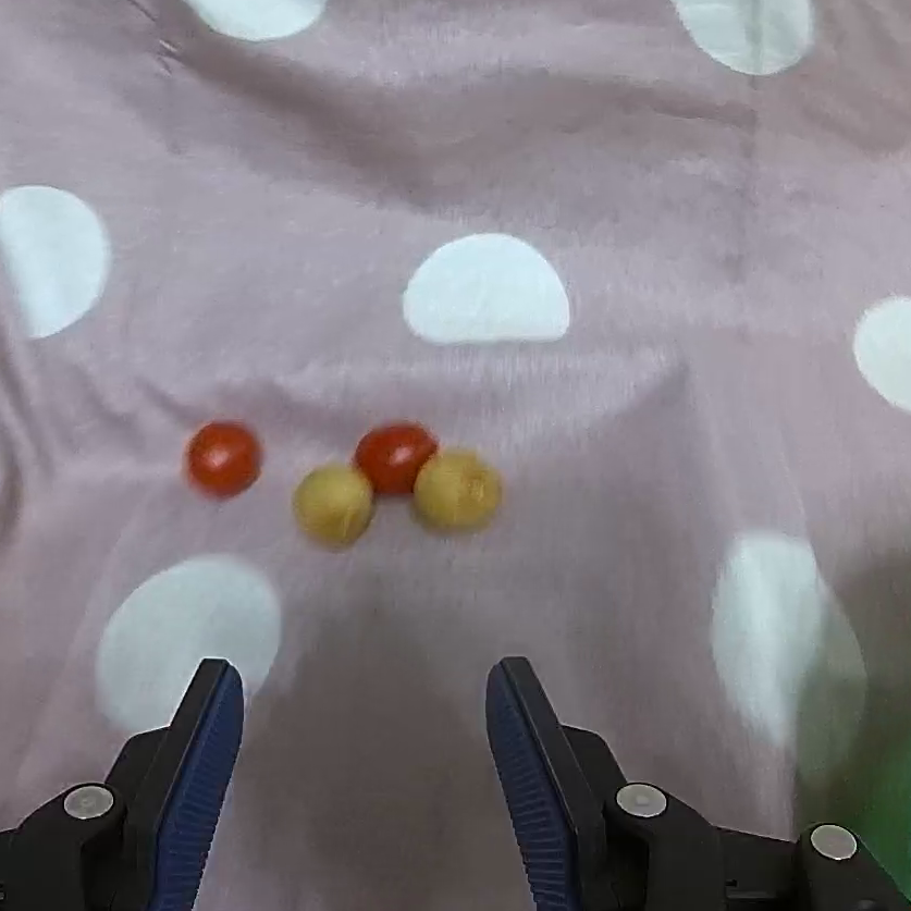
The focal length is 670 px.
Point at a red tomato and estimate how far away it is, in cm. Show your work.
Pixel: (394, 450)
Endpoints: (373, 487), (412, 422)
Apparent size = √((412 - 373)² + (487 - 422)²) = 76 px
Real size ≈ 2.6 cm
Distance from the camera = focal length · real size / apparent size = 670 · 2.6 / 76 = 22.9 cm
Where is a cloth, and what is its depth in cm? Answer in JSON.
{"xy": [763, 155], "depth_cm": 22.3}
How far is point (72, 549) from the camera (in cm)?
25.3
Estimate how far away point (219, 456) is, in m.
0.246
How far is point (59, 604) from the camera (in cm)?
23.6
